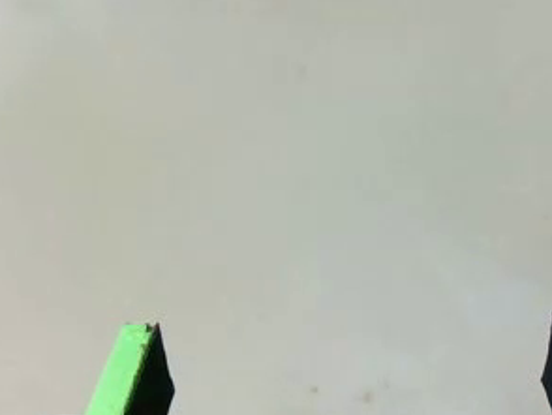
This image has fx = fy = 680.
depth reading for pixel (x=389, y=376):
0.315 m.
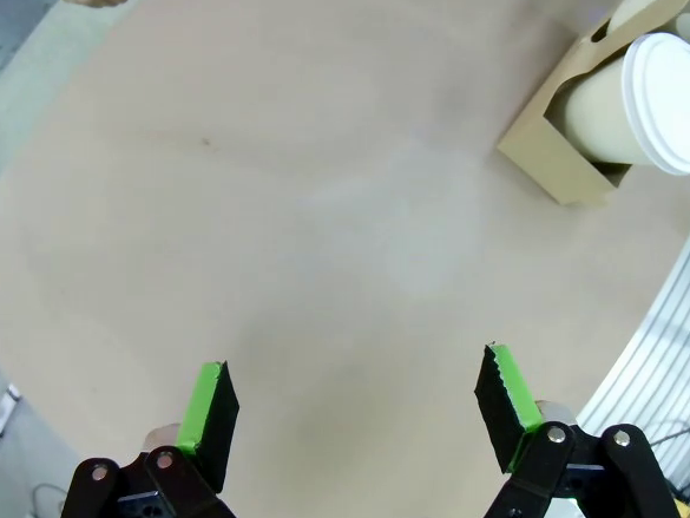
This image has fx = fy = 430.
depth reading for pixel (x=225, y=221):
0.350 m.
